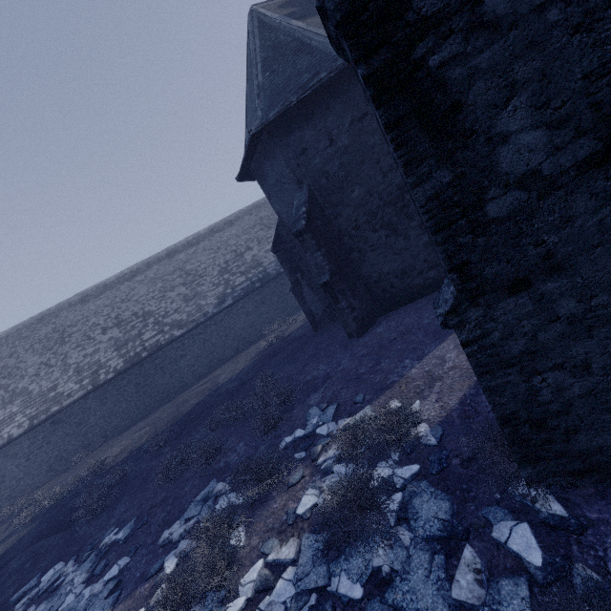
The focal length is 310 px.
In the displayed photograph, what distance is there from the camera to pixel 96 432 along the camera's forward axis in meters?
17.0

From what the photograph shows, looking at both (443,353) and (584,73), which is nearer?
(584,73)

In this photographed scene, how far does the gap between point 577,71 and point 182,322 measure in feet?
64.5

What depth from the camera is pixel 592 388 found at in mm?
2785

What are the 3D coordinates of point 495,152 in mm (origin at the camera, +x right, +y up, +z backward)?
(1485, 1201, -2395)

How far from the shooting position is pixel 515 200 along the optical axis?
8.07 feet

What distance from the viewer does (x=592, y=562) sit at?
2.56 metres

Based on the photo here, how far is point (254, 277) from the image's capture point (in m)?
20.8

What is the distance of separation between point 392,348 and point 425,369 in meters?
1.71

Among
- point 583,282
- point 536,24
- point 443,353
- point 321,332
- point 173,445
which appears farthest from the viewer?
point 321,332

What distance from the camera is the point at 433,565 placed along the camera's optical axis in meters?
3.09

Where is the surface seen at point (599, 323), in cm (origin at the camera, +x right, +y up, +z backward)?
(251, -15, -261)

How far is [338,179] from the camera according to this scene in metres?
9.75

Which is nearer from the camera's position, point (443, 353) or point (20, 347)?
point (443, 353)

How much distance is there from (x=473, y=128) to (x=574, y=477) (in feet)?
11.4

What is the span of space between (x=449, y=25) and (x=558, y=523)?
14.2 ft

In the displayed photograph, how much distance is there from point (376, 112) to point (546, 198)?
151cm

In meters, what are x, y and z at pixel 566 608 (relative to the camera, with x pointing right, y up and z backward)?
(1.88, -2.18, -2.20)

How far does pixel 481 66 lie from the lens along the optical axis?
7.38 feet

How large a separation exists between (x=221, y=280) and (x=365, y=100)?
15022 mm

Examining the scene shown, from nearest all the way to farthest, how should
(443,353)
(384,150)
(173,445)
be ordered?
1. (443,353)
2. (384,150)
3. (173,445)

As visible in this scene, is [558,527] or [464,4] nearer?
[464,4]

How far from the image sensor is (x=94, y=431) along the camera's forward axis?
55.7ft
